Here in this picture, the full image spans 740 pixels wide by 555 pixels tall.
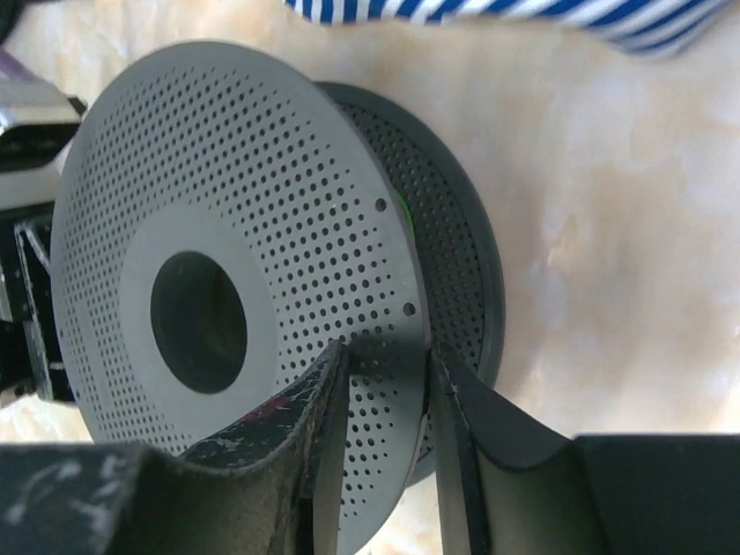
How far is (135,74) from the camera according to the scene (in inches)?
7.37

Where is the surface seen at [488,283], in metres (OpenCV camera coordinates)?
(0.045, 0.002, 0.188)

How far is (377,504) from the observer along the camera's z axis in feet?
0.50

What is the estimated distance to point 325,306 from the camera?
152mm

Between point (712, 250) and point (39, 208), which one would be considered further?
point (39, 208)

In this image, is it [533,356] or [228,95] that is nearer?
[228,95]

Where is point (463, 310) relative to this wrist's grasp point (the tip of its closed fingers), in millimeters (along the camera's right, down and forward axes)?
(29, -9, 43)

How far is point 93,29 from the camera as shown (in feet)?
1.04

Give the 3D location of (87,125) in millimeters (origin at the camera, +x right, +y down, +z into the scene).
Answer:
(-113, -61, 208)

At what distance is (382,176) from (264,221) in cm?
4.5

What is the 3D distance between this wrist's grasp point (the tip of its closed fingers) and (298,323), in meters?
0.03

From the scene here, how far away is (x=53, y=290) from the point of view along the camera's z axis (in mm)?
239

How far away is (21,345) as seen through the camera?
265 millimetres

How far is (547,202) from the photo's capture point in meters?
0.18

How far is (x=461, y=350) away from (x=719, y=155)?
0.357ft

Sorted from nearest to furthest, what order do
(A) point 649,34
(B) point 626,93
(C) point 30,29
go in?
(A) point 649,34
(B) point 626,93
(C) point 30,29

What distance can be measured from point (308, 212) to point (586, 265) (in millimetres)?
99

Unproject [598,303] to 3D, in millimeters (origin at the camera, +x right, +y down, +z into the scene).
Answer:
(81, 9, 172)

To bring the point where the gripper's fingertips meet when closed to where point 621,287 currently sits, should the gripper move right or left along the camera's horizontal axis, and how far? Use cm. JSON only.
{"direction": "right", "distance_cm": 8.0}

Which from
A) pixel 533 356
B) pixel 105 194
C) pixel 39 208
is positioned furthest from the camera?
pixel 39 208

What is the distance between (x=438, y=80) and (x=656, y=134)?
83 mm

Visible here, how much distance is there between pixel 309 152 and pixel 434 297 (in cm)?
7.8

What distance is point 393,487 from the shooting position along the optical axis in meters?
0.15

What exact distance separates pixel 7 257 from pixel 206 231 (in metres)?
0.13

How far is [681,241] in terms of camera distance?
6.12 inches

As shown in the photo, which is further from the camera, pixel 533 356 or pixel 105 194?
pixel 105 194

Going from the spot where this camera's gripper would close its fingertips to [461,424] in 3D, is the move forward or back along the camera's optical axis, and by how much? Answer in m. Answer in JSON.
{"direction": "back", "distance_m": 0.065}
